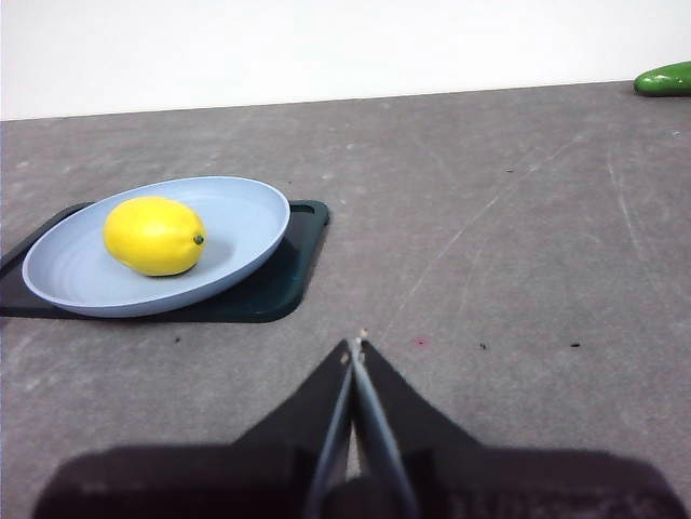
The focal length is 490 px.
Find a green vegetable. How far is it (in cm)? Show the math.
Pixel: (671, 80)
Endpoints: (662, 67), (662, 95)
Apparent span = 95 − 67 = 28 px
Real span ≈ 3.4 cm
Depth = focal length × real span / apparent span = 490 × 3.4 / 28 = 59.5 cm
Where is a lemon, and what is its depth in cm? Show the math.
Pixel: (154, 235)
Endpoints: (103, 235), (204, 235)
Apparent span = 204 − 103 = 101 px
Real span ≈ 7.2 cm
Depth = focal length × real span / apparent span = 490 × 7.2 / 101 = 34.9 cm
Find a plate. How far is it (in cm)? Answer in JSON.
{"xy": [70, 270], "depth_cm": 37.9}
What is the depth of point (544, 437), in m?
0.240
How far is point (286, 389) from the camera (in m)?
0.280
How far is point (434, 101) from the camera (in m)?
0.708
